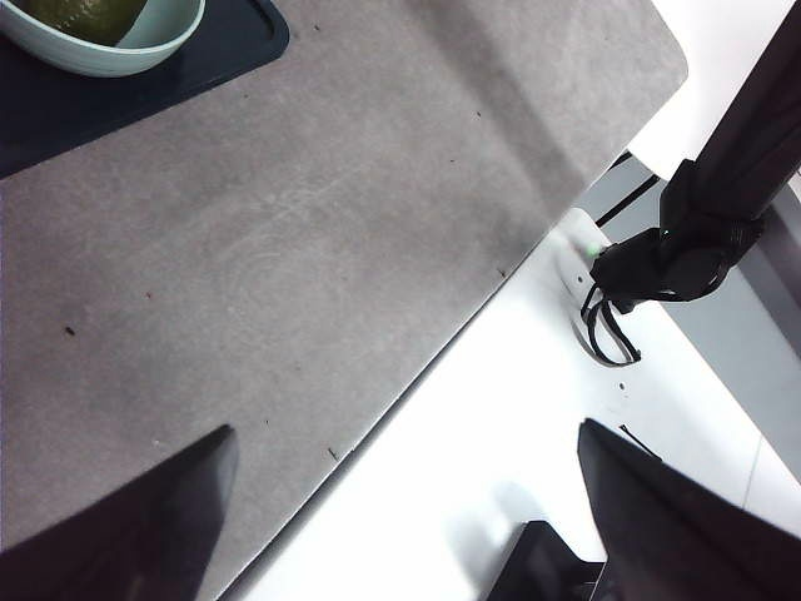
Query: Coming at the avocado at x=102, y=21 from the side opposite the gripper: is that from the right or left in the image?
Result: left
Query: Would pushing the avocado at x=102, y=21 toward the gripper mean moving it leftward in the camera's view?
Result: no
